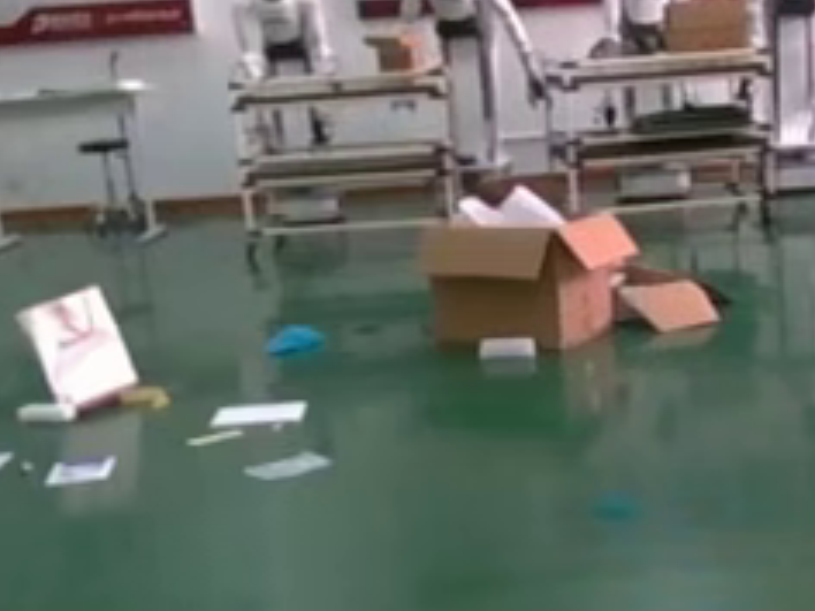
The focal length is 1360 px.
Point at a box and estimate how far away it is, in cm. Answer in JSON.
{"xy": [502, 281], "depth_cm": 440.6}
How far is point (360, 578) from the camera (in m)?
3.060
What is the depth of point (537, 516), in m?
3.382
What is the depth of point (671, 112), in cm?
702.1
